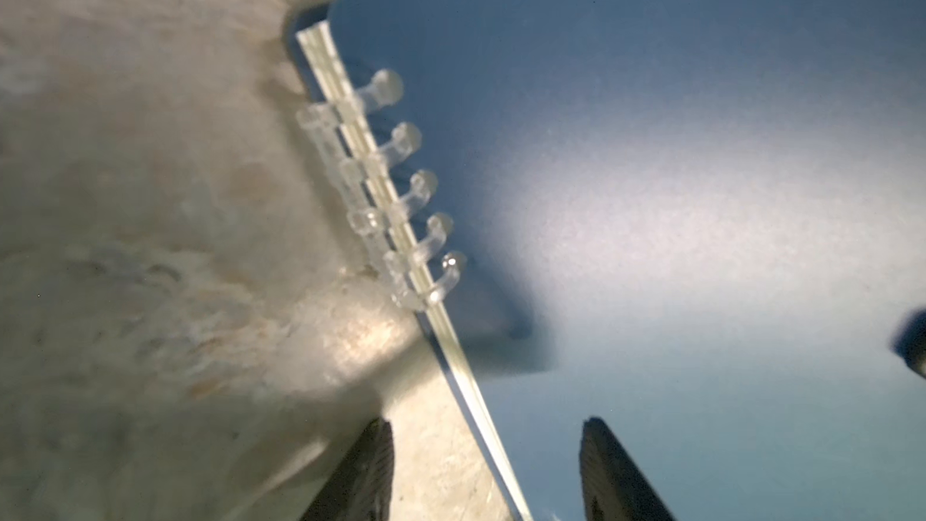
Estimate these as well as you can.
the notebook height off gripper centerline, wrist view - up: 7.2 cm
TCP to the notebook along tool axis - 1.2 cm
